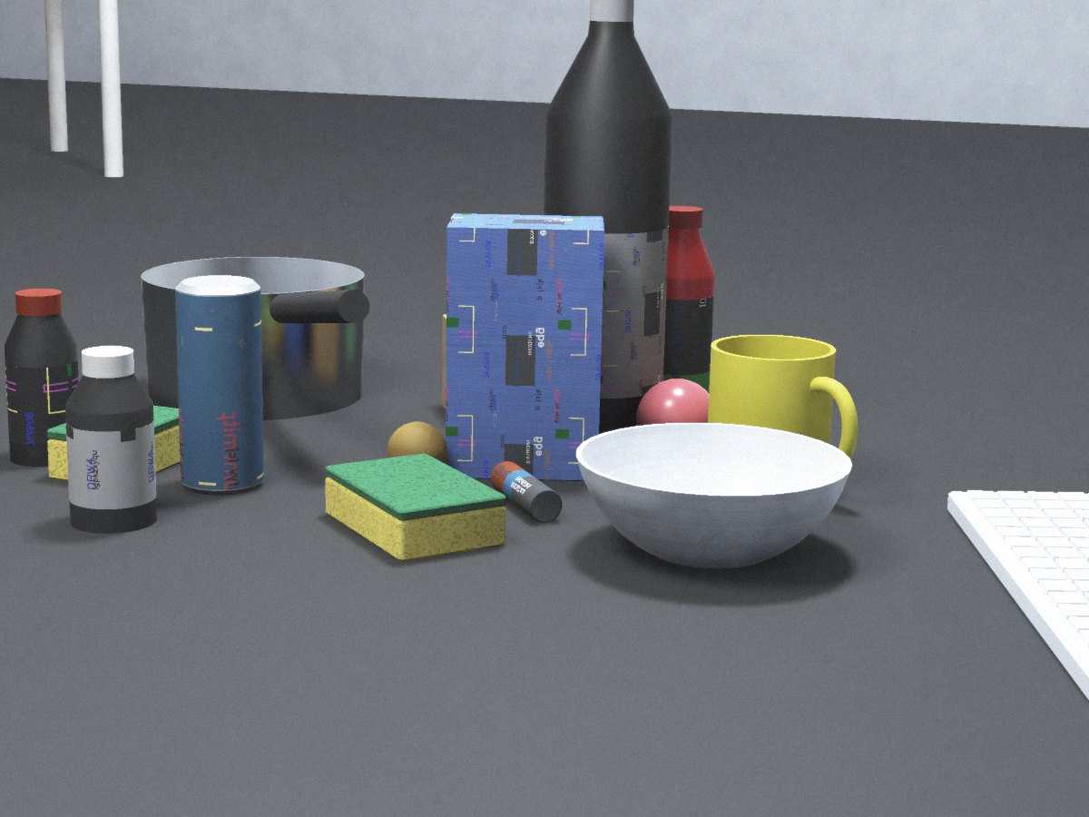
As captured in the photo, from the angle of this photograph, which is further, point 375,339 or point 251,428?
point 375,339

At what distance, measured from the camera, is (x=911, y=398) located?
4.860 feet

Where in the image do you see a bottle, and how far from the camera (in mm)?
[38,373], 1222 mm

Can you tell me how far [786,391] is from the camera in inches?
46.43

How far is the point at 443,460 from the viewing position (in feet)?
3.964

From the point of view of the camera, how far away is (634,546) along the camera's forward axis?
1095 mm

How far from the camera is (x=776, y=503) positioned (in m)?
1.010

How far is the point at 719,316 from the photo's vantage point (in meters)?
1.802

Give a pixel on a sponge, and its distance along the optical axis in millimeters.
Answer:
(416, 506), 1059 millimeters

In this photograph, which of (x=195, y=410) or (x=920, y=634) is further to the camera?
(x=195, y=410)

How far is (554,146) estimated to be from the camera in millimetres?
1267

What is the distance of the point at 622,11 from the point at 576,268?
0.191m

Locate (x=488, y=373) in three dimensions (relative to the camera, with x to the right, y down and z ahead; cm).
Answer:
(-3.6, -2.3, 121.2)

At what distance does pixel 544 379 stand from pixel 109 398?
0.285 m

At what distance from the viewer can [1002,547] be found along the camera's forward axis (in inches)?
41.78

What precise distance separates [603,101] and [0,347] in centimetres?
64.0

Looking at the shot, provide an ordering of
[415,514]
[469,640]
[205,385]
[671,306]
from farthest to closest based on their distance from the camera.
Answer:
[671,306]
[205,385]
[415,514]
[469,640]

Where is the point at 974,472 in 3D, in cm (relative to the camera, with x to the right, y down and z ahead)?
(29.4, 4.4, 126.9)

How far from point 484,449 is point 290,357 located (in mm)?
215
